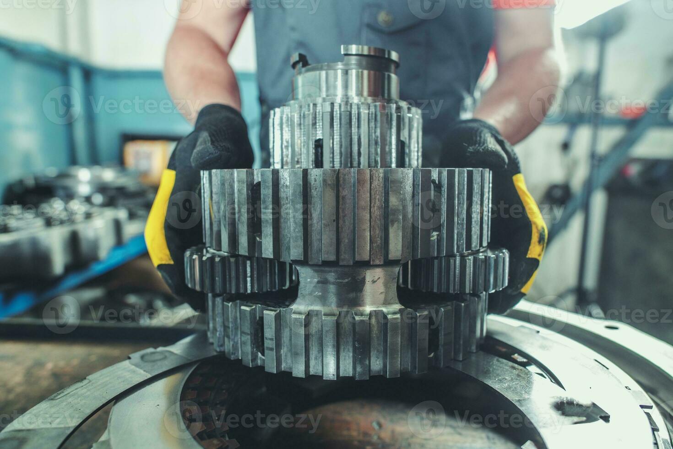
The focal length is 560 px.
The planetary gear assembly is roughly 0.274 m across.
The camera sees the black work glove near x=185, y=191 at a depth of 0.587 m.
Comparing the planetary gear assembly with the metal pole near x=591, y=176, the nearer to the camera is the planetary gear assembly.
